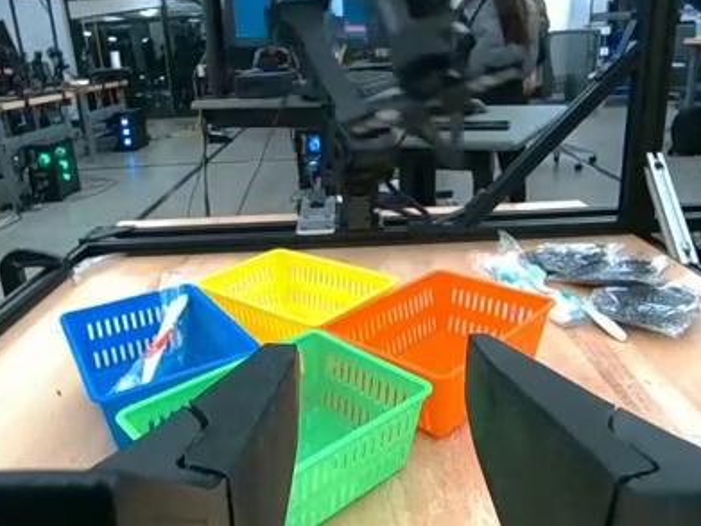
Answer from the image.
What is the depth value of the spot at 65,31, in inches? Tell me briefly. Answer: The z-distance from the camera to the spot at 65,31 is 167.1 inches.
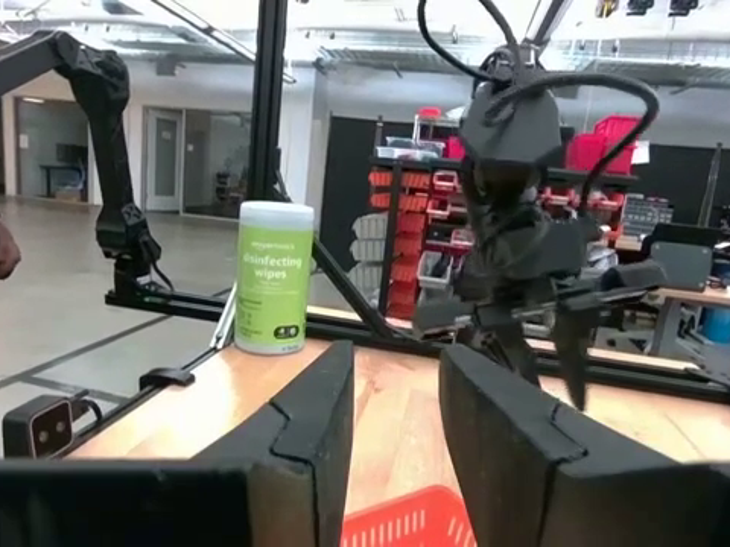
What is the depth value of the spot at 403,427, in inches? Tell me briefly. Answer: The z-distance from the camera to the spot at 403,427 is 21.5 inches.
